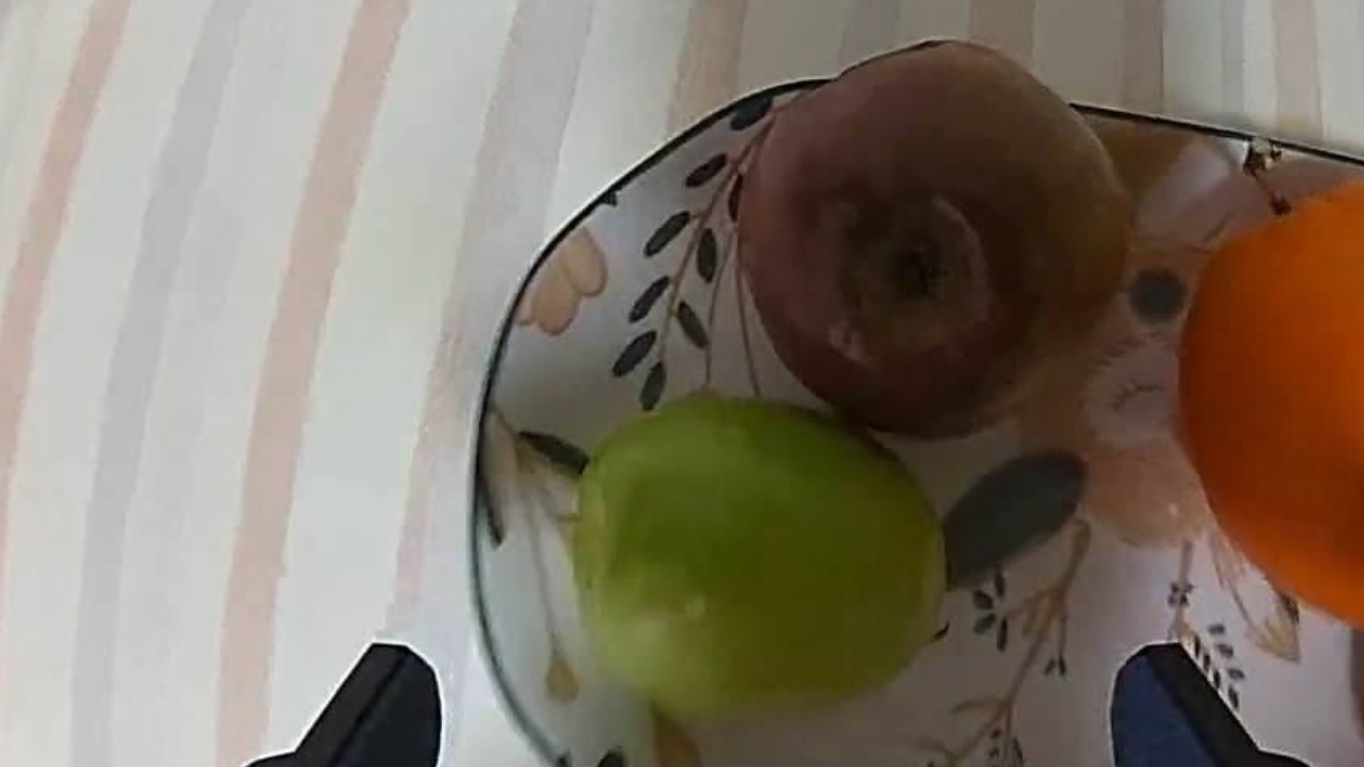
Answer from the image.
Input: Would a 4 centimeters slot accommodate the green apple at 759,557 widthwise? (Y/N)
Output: N
